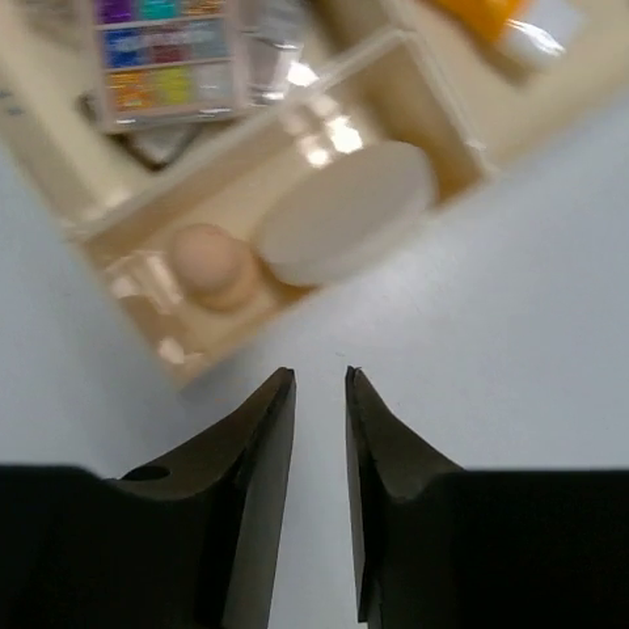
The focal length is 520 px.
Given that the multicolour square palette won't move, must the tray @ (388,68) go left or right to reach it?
left

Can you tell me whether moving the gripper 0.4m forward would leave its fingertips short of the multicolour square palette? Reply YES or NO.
NO

